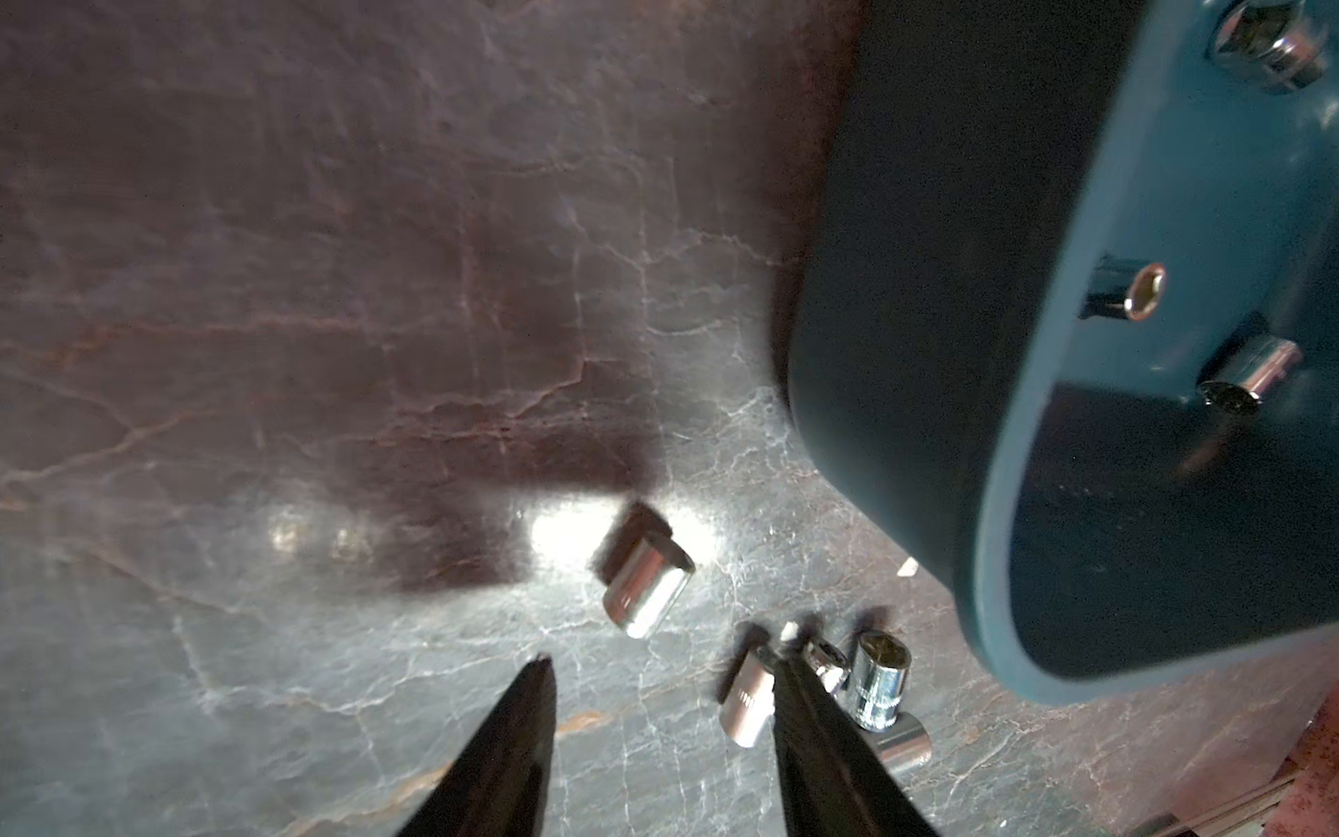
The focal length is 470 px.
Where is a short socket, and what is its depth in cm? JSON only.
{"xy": [653, 577], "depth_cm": 10.8}
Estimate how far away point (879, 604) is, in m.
0.163
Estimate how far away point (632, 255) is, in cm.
9.9
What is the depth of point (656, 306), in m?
0.104
